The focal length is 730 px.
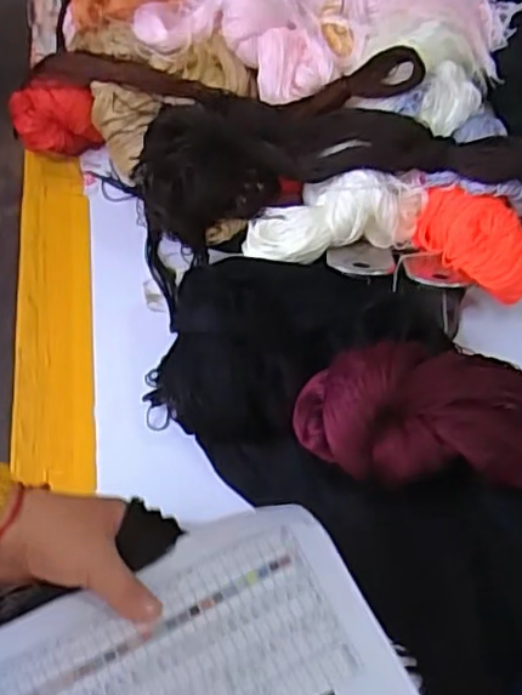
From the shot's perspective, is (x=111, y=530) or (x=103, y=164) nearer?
(x=111, y=530)

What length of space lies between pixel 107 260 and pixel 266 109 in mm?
192

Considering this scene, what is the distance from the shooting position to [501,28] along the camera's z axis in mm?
663

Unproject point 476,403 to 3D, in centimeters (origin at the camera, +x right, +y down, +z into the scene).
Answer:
(15.1, 4.0, 50.9)

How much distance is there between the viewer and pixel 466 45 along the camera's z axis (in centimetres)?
64.8

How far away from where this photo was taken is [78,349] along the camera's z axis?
61.1 centimetres

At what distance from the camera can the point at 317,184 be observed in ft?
2.020

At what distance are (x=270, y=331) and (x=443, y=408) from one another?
0.139 m

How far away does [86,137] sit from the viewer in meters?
0.686

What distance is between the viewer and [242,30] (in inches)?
25.06

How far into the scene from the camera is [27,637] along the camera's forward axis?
1.297 ft

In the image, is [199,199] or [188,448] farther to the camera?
[199,199]

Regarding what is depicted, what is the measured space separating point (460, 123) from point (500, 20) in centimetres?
13.0

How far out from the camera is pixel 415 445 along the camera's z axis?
50.2 centimetres

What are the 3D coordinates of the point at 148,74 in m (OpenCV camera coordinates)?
(-0.098, -0.236, 0.641)

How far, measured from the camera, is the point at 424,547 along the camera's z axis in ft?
1.674

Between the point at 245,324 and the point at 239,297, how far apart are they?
0.027 metres

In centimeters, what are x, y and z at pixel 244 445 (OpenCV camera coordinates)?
(-1.2, 7.4, 54.1)

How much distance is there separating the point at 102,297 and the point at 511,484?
368mm

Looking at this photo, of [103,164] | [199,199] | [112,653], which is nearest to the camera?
[112,653]

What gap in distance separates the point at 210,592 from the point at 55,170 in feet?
1.455

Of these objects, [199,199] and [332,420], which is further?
[199,199]

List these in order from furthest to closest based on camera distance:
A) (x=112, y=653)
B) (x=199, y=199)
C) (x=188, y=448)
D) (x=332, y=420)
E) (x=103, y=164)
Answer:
(x=103, y=164) → (x=199, y=199) → (x=188, y=448) → (x=332, y=420) → (x=112, y=653)
